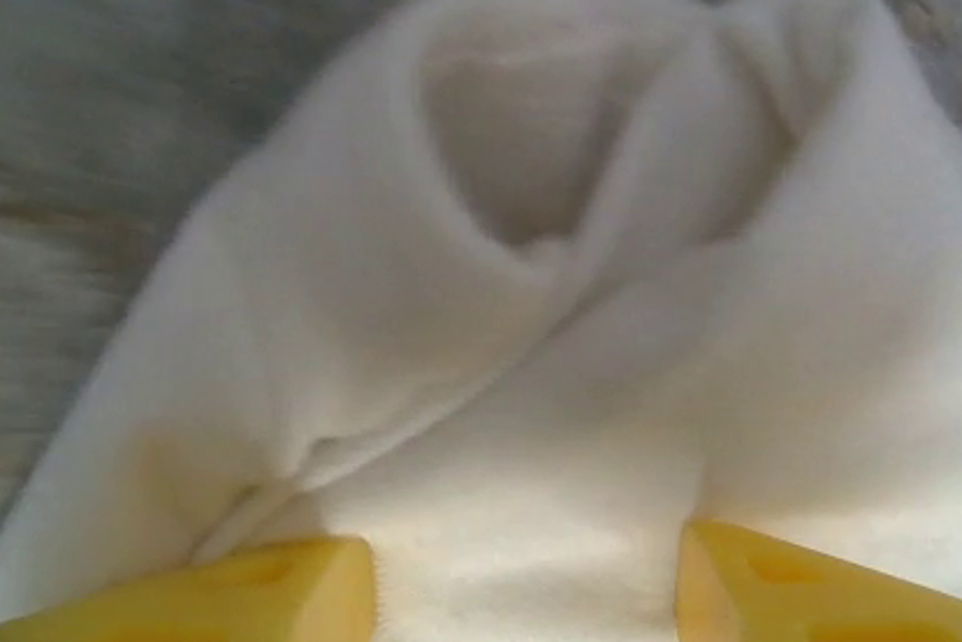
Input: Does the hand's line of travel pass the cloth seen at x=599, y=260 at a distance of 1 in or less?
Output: no
